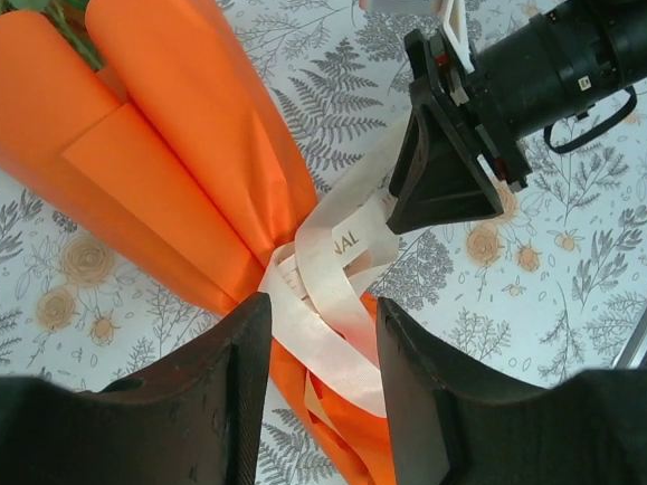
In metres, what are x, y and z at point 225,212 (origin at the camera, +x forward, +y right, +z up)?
(0.272, -0.061, 0.018)

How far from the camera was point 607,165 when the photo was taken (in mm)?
382

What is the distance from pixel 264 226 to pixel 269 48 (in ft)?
0.618

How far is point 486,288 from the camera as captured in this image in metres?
0.348

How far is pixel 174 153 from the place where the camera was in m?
0.272

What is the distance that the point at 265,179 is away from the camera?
0.928 feet

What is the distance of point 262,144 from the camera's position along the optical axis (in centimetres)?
28.5

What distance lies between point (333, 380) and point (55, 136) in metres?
0.217

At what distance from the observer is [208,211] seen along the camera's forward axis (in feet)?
0.880

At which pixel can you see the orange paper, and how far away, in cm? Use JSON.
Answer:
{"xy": [189, 114], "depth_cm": 26.5}

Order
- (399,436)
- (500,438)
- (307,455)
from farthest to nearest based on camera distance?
(307,455) > (399,436) > (500,438)

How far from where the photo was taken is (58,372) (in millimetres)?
309

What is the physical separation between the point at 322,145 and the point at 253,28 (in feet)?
0.410

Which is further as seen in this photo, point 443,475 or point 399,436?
point 399,436

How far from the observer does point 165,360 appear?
9.0 cm

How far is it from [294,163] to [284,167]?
0.078 feet

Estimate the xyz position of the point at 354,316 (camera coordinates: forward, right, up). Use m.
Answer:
(0.257, 0.018, -0.044)

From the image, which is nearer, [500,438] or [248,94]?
[500,438]
